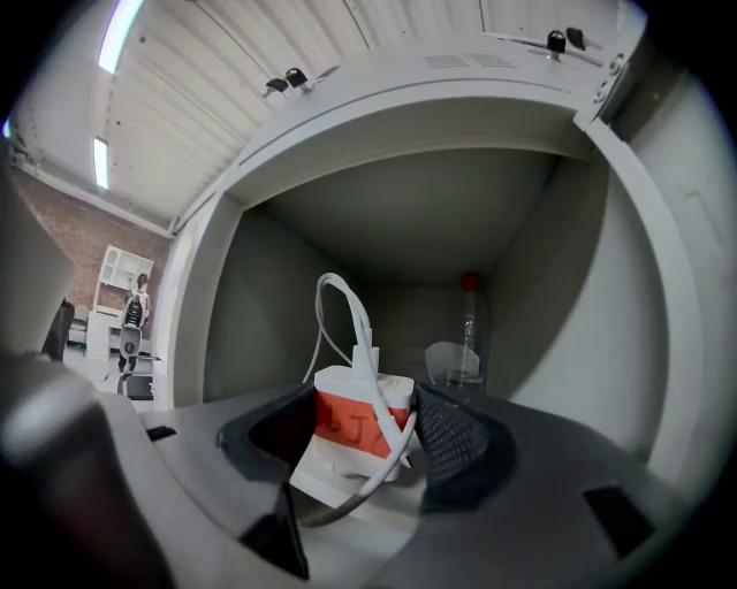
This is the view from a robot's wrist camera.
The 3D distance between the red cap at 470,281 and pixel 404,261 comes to 12.5cm.
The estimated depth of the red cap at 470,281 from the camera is 28.5cm.
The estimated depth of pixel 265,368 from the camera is 19.4cm.
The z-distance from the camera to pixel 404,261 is 28.7cm.
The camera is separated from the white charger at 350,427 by 8.1cm.
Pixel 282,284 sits 22.1cm from the camera.
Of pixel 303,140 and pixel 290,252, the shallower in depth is pixel 303,140.
